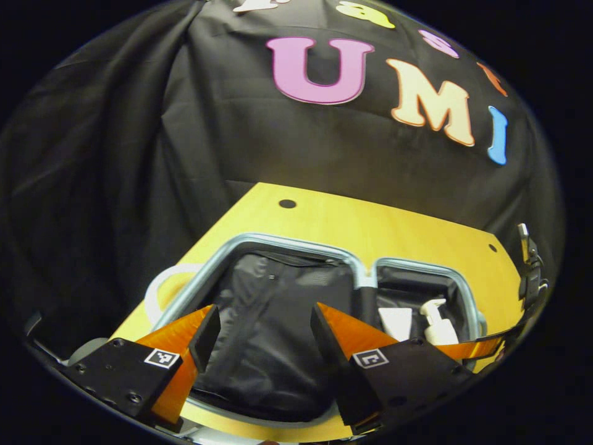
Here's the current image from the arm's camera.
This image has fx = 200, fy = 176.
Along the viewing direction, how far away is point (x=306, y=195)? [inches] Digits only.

25.4

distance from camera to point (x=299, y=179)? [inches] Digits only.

26.4

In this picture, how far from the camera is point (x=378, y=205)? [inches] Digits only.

25.2

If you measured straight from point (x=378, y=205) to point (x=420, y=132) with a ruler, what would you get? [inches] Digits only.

12.9

